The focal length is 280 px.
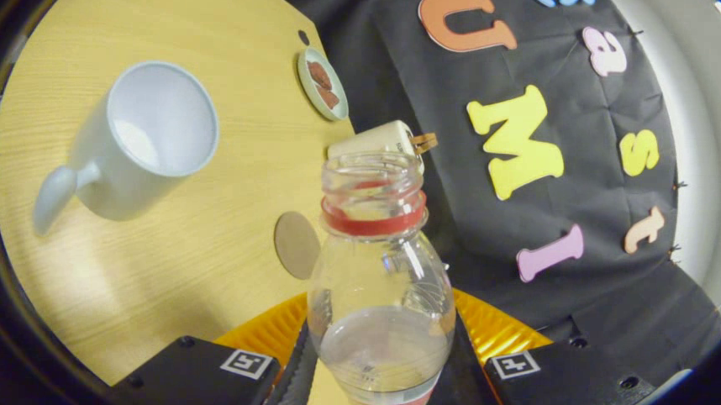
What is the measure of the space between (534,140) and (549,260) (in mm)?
488

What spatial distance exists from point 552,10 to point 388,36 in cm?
72.4

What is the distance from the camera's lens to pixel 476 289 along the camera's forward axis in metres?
0.862

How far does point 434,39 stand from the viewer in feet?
2.358

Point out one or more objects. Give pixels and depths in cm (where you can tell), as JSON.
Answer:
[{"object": "table", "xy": [199, 269], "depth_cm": 20.9}, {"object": "small dish", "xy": [323, 84]}, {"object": "cup", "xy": [144, 139]}, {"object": "bottle", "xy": [379, 294], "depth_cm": 8.9}]

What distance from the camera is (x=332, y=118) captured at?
562mm

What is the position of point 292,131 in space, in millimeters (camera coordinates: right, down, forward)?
(-114, -133, 434)

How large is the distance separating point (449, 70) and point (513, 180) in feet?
1.470

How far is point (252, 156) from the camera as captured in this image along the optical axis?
328 mm

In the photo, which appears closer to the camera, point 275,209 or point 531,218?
point 275,209

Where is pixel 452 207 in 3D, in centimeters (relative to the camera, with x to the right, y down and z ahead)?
(28.1, 2.1, 81.2)

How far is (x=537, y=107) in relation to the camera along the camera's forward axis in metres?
0.712

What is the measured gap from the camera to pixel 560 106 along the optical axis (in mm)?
699

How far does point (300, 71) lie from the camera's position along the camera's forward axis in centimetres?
50.5

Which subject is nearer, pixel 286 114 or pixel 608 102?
pixel 286 114

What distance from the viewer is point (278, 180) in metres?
0.357

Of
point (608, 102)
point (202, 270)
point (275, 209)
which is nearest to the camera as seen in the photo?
point (202, 270)

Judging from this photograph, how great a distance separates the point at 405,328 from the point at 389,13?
1004mm
